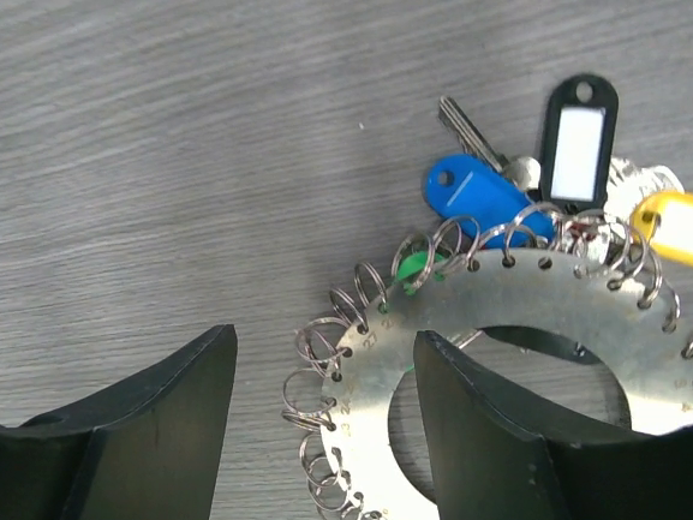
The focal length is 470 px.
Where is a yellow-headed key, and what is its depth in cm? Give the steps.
Pixel: (676, 222)
Opposite edges: (669, 258), (688, 193)
Size in the image = √((688 − 669)² + (258 − 193)²) = 68 px
Physical size ≈ 2.2 cm
Depth = focal length × physical size ÷ size in the image = 470 × 2.2 ÷ 68 = 15.2 cm
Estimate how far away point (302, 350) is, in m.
0.195
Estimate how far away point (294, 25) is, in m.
0.175
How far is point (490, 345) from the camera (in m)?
0.180
